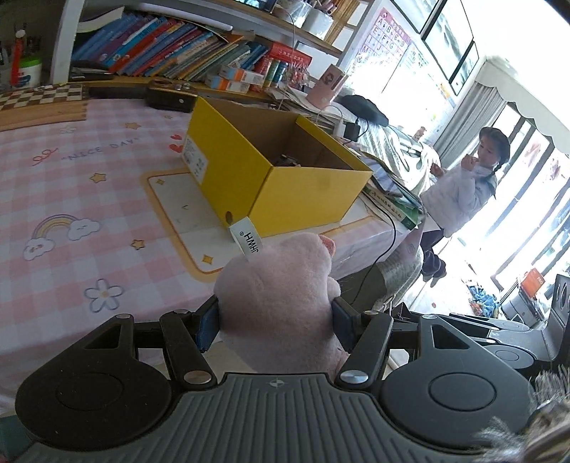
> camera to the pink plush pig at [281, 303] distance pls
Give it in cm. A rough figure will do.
Estimated at 12 cm.
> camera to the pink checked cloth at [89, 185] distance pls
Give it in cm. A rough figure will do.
Estimated at 30 cm.
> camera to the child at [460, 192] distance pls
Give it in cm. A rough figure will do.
Estimated at 108 cm.
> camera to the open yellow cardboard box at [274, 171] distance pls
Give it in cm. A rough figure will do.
Estimated at 28 cm.
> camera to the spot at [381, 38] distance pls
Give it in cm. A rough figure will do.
Estimated at 121 cm.
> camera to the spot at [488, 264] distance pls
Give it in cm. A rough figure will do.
Estimated at 298 cm.
